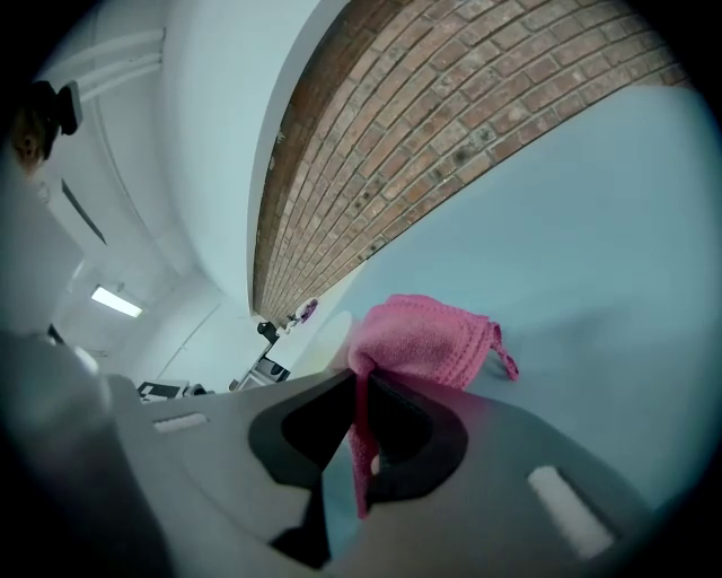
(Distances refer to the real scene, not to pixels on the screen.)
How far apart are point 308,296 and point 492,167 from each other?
143.2 centimetres

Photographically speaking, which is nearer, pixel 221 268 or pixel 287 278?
pixel 287 278

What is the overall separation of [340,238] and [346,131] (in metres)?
0.456

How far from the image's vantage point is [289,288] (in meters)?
1.502

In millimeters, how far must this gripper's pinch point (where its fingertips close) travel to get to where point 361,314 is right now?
288

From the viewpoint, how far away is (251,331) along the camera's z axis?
113.46 inches

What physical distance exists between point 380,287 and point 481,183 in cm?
38.3

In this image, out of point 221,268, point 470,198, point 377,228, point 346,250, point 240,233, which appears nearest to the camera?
point 470,198

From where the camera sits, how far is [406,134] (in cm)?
39.0

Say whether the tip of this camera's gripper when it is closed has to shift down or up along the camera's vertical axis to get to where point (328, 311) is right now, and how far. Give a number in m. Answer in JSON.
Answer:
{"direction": "down", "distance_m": 0.039}

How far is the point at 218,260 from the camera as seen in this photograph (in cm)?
163.4

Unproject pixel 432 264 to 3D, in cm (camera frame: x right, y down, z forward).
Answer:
(12.1, -4.1, 29.2)

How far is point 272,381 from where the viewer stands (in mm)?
2621

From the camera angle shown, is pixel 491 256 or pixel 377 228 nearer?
pixel 491 256

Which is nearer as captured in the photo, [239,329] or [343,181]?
[343,181]

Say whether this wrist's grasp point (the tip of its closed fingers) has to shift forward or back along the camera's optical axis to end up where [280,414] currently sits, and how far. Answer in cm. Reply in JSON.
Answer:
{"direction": "back", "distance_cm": 5.6}

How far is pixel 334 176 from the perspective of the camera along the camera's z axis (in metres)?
0.582

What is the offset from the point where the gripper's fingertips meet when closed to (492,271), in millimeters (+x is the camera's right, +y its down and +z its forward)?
(154, -72, 64)

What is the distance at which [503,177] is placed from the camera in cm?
27.4

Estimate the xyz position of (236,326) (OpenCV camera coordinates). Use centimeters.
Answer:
(-248.6, 75.2, 279.7)

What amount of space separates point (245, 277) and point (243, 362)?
2163 mm

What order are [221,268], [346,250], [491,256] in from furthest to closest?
[221,268] → [346,250] → [491,256]

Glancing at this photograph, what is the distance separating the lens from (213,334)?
2.563 meters

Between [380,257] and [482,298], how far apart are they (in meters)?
0.483

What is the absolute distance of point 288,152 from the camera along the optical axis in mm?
569

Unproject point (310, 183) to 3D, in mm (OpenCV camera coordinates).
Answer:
(-232, -446, 644)

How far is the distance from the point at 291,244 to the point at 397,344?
1079 millimetres
